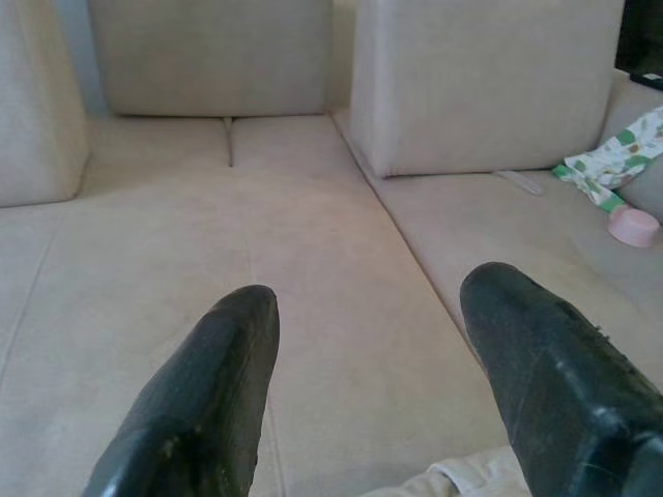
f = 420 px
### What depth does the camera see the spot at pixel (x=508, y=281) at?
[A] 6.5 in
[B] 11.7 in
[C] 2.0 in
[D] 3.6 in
D

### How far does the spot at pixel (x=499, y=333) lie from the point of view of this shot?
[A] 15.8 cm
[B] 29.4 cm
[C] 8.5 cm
C

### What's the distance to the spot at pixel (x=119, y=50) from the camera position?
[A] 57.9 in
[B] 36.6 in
B

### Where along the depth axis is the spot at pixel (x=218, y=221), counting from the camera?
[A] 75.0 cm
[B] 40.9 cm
A

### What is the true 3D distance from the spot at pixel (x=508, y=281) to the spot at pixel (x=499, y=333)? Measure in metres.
0.012 m

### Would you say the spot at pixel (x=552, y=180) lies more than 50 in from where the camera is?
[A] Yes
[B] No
B

